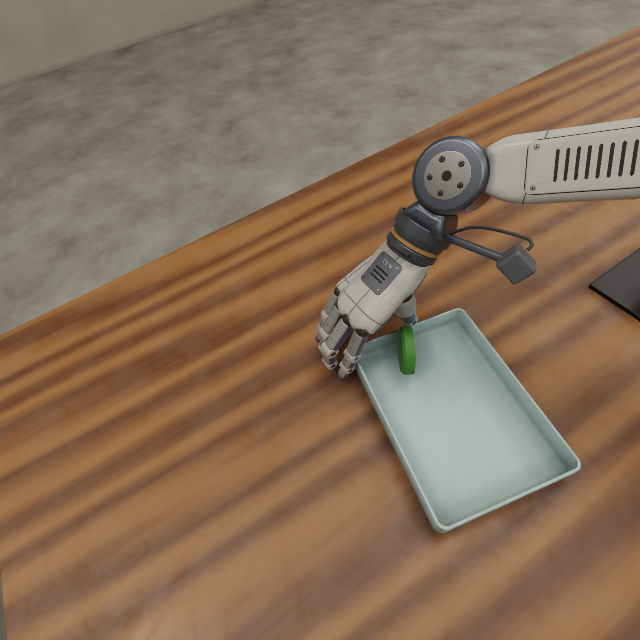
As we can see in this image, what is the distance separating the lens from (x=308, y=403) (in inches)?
18.71

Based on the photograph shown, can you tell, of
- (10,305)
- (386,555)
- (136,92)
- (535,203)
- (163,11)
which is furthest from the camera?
(163,11)

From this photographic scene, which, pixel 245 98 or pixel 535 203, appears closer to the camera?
pixel 535 203

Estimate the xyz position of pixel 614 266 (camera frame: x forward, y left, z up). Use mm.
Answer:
(541, -421, 77)

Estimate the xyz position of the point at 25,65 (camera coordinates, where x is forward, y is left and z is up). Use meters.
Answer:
(3.230, 2.516, 2.174)

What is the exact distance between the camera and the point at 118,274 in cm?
176.1

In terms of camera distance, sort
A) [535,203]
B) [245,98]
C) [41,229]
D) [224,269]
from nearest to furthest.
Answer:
[535,203] → [224,269] → [41,229] → [245,98]

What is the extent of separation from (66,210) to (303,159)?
1.349m

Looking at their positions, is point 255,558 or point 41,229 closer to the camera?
point 255,558

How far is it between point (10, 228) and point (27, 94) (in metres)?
1.849

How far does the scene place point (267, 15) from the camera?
3619 millimetres

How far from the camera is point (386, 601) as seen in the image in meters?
0.354

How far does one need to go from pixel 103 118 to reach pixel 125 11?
145.6 centimetres

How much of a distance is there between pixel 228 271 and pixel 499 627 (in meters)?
0.550

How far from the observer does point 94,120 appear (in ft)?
8.865

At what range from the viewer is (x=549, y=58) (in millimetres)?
2555

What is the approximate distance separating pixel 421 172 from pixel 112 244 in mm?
1922

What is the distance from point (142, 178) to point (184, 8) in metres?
2.521

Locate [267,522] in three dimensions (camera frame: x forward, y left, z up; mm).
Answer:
(402, 56, -215)

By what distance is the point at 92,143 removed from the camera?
8.235 ft

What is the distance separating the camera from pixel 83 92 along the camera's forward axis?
3006 millimetres

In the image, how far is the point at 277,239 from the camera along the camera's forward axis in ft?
2.151

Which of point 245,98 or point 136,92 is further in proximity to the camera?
point 136,92
